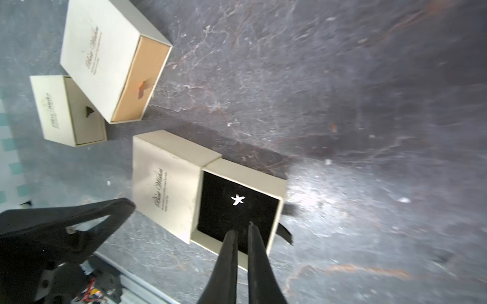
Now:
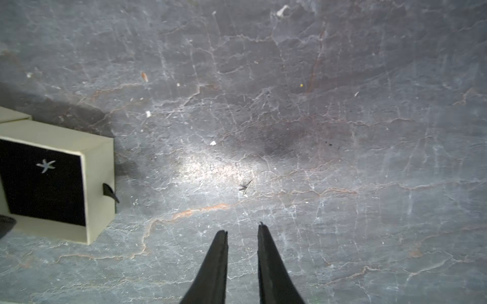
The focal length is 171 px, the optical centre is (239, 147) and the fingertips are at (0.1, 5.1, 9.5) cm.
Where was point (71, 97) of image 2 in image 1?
[257, 143]
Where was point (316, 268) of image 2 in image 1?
out of view
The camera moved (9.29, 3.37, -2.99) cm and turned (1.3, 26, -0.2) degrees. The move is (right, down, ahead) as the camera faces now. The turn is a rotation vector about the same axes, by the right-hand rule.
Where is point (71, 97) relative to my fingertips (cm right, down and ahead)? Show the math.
Same point in image 1: (257, 143)
Lens distortion: small
With the camera's turn undone = (257, 143) rotated by (-1.3, -26, 0.2) degrees = (177, 147)
Shift in x = 177 - 71 = 106 px
Pixels from centre = 177 - 239 = -62 px
Depth = (focal length × move right - pixels from centre × move ahead) / shift = (171 × 9.29 - (-62) × (-2.99)) / 106 = (1588.59 - 185.38) / 106 = 1403.21 / 106 = 13.2 cm
Right of the camera ≈ -13.1 cm
Down from the camera ≈ -3.6 cm
Offset = (right, down, depth) - fingertips = (-13.1, -3.6, 13.2) - (0.1, 5.1, 9.5) = (-13.2, -8.7, 3.7) cm
Between the fingers? no
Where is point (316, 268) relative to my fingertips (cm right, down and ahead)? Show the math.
Same point in image 1: out of view, so can't triangulate
Depth by eye ≈ 17.4 cm
Right of the camera ≈ 7.9 cm
Down from the camera ≈ 11.5 cm
Offset = (right, down, depth) - fingertips = (7.9, 11.5, 17.4) - (0.1, 5.1, 9.5) = (7.8, 6.4, 7.9) cm
Between the fingers? no
